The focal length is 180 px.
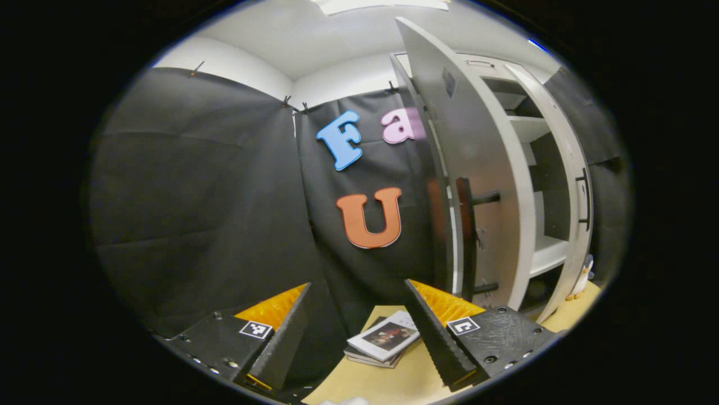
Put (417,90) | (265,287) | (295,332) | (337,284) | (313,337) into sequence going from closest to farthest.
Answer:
(295,332) < (417,90) < (265,287) < (313,337) < (337,284)

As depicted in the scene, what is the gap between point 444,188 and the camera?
0.318m

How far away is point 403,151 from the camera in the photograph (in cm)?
84.4

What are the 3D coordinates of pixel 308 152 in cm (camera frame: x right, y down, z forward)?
(-27.9, -33.3, 93.7)

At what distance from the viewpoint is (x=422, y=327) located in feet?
0.287

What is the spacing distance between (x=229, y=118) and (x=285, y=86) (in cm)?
119.1

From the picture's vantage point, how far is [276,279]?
65.3 cm

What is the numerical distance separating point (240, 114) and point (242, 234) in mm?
581

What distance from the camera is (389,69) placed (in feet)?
3.554

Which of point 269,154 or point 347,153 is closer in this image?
point 269,154

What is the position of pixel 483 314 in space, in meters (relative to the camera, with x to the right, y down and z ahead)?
(0.070, 0.069, 0.063)

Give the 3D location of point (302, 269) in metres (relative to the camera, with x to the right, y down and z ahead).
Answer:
(-0.275, 0.358, 0.798)

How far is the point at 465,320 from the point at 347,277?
95.1 centimetres

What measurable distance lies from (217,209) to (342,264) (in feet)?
2.275

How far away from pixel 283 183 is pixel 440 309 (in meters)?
0.846

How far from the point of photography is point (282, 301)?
0.345 feet

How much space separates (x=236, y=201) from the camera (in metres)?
0.563

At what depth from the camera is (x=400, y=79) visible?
1.293 ft

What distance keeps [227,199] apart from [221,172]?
11.7 cm

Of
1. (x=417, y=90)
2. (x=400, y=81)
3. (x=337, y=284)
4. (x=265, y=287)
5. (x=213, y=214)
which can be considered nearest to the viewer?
(x=417, y=90)

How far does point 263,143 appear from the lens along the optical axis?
0.699m

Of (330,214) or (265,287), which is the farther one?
(330,214)

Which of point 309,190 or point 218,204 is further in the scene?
point 309,190
